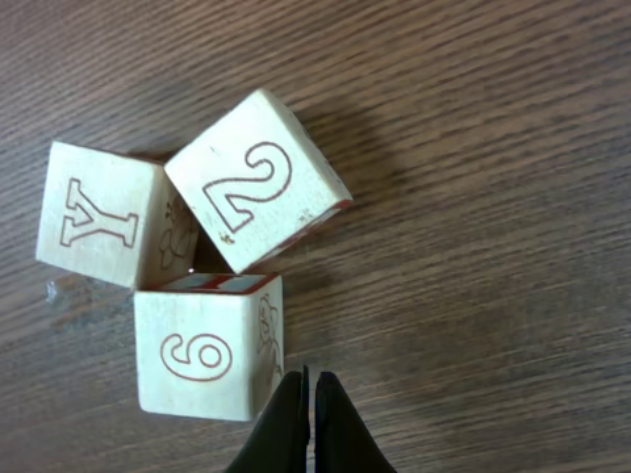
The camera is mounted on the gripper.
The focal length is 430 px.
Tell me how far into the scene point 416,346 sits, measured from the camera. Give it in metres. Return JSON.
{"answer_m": 0.120}

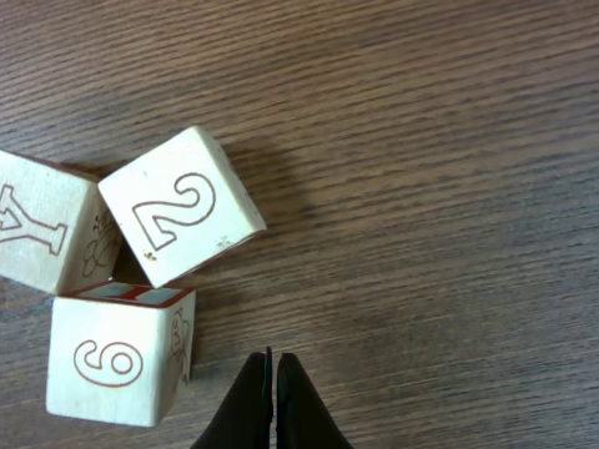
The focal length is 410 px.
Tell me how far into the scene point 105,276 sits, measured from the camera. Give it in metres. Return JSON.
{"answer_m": 0.121}

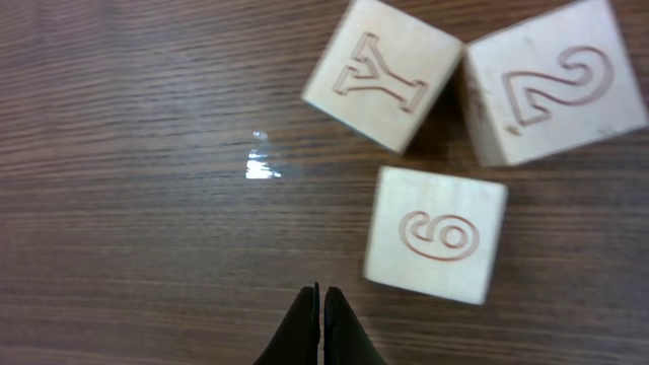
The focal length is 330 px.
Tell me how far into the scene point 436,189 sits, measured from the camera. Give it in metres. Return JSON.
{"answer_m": 0.081}

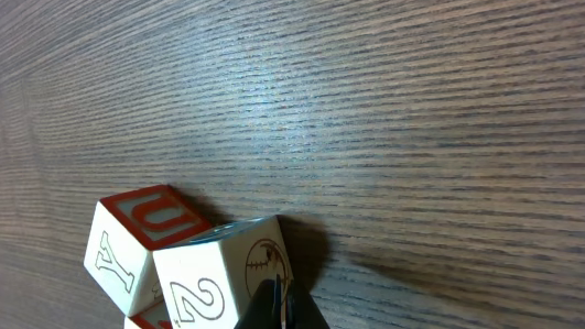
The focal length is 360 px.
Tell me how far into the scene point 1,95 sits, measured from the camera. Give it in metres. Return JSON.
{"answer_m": 0.209}

